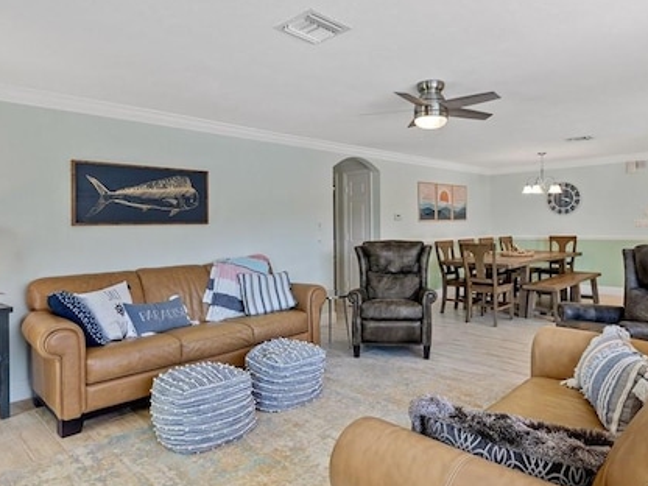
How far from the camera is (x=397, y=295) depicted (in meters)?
4.55

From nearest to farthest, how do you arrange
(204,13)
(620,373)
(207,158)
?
(620,373), (204,13), (207,158)

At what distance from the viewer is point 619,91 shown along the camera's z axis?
11.2 ft

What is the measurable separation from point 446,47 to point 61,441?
10.6ft

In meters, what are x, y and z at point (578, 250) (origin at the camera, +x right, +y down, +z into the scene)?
(4.46, 0.12, 7.58)

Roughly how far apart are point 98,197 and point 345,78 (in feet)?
7.42

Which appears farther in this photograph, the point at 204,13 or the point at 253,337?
the point at 253,337

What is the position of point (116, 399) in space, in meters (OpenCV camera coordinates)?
(-1.32, 1.00, 3.03)

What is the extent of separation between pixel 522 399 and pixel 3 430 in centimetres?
309

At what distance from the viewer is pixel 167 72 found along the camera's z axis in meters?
3.08

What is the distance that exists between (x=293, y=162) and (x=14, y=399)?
10.9ft

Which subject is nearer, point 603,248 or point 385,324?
point 385,324

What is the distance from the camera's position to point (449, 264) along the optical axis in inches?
235

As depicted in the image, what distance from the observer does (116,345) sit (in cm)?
309

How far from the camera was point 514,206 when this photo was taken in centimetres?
834

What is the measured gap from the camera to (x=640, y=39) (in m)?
2.42

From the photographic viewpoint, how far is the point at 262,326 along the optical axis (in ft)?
12.1

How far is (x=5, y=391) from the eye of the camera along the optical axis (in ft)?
10.4

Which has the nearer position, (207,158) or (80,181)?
(80,181)

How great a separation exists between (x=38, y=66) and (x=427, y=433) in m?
3.18

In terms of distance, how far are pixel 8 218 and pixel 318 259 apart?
3.09 m

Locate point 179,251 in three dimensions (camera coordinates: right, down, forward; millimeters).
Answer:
(-1339, 78, 4380)

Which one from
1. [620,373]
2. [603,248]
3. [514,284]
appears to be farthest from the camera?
[603,248]
